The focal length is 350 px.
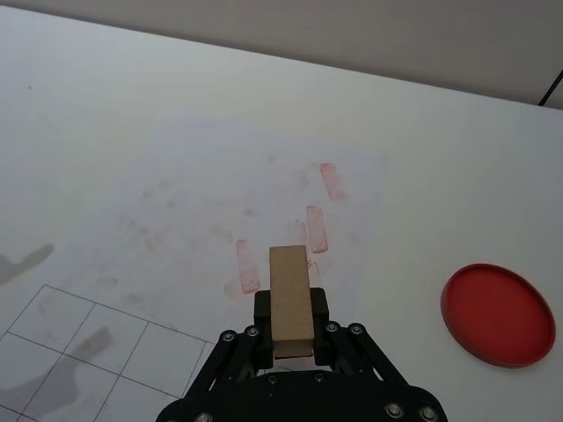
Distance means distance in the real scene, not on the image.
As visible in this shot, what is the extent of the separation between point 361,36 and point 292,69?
0.079m

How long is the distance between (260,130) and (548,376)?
10.99 inches

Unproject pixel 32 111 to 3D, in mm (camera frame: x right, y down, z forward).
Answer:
(-255, -103, 353)

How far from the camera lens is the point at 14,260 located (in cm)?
25.2

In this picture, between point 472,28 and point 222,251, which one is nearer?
point 222,251

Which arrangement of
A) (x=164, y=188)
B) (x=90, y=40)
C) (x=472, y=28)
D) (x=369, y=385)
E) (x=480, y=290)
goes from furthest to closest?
(x=90, y=40), (x=472, y=28), (x=164, y=188), (x=480, y=290), (x=369, y=385)

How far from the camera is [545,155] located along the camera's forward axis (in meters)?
0.308

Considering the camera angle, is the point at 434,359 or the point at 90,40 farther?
the point at 90,40

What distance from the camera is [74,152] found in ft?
1.044

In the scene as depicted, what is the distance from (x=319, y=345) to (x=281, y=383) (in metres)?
0.039

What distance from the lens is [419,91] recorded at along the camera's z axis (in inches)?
14.06

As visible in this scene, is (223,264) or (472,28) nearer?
(223,264)

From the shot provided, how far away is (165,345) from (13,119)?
29.6 cm

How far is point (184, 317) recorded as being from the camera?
22.5 cm

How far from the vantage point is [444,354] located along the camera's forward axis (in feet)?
0.693

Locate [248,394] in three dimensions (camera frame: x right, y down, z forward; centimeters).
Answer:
(-1.0, 5.8, 10.9)

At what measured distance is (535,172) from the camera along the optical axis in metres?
0.298

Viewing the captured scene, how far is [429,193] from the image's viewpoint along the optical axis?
0.286m

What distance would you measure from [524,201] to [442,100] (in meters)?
0.130

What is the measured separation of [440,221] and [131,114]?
11.97 inches

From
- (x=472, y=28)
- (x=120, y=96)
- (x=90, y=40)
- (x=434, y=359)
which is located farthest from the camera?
(x=90, y=40)

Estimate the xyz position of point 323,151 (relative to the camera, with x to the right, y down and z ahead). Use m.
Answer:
(0.039, -0.054, 0.314)

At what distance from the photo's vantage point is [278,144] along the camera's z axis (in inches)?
12.56
